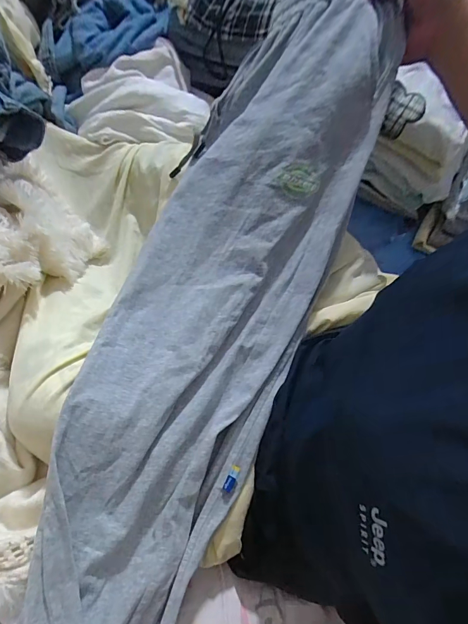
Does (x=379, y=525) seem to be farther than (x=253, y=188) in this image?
No

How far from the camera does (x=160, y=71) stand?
2.265ft

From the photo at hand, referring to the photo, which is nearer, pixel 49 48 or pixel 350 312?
pixel 350 312

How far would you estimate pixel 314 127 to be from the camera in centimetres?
47.9

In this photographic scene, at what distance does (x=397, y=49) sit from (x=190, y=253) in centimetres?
32.2

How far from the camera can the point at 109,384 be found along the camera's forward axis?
35.7 cm

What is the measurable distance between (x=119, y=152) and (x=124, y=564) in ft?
1.961

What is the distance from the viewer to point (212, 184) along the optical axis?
486 millimetres

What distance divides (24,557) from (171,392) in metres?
0.213

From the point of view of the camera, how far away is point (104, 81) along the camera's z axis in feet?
2.178

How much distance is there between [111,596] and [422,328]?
1.196ft

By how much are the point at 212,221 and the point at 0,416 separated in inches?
13.39

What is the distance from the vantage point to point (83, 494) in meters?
0.310

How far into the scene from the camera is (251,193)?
18.87 inches

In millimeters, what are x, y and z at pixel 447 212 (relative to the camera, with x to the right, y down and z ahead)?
(345, -147, 713)

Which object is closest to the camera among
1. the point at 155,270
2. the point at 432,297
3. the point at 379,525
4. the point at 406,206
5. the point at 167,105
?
the point at 379,525

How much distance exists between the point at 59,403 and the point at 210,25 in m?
0.668

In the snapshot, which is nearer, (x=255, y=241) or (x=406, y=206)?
(x=255, y=241)

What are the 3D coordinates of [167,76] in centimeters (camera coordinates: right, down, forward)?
(-12.2, -37.2, 69.2)

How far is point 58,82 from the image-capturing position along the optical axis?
0.695 meters

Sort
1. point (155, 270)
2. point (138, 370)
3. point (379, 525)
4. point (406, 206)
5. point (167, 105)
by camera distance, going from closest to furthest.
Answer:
1. point (379, 525)
2. point (138, 370)
3. point (155, 270)
4. point (167, 105)
5. point (406, 206)

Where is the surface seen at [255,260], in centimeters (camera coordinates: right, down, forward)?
(2.0, -5.2, 46.3)

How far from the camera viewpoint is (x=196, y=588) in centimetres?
34.8
